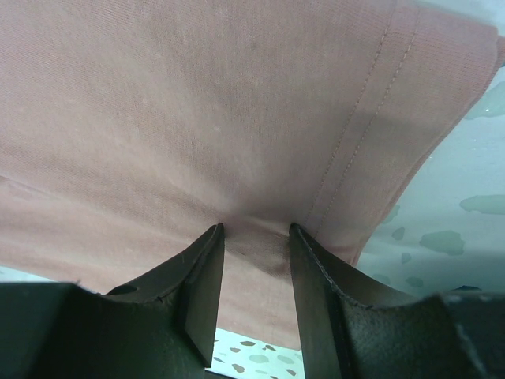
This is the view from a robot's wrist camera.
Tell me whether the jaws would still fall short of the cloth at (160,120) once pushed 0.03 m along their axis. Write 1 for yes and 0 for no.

0

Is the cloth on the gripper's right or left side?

left

